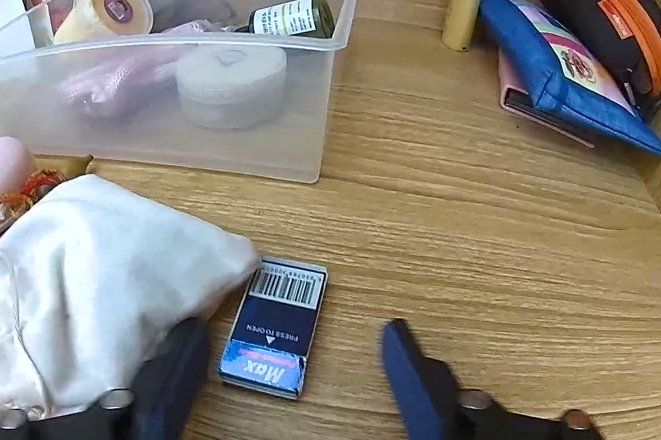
Is the white cloth bag at <101, 281> closer to the image's left edge than to its right edge?
yes
If you counted objects on each side of the photo's vertical midline, which side's count, right or left, would include the white cloth bag at <101, 281>?
left
